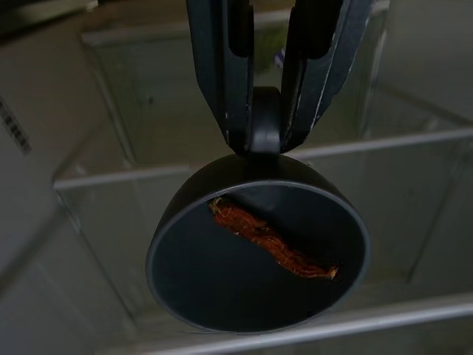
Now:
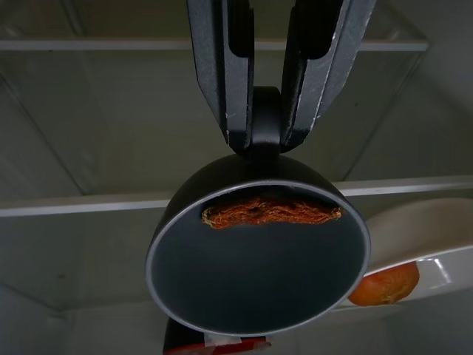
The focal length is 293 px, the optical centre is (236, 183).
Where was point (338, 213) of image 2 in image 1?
on the gripper
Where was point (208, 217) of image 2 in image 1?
on the gripper
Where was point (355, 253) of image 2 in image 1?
on the gripper
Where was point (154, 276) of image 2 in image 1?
on the gripper
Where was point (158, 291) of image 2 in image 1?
on the gripper
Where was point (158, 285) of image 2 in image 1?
on the gripper
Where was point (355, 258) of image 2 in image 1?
on the gripper
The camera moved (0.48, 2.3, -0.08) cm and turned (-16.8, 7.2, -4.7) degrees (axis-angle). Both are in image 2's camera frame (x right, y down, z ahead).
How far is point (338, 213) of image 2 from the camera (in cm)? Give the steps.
Same point in image 1: it moves with the camera, so can't triangulate
Estimated depth ≈ 10.9 cm
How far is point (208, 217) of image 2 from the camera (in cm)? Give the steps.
Same point in image 1: it moves with the camera, so can't triangulate
Estimated depth ≈ 11.4 cm
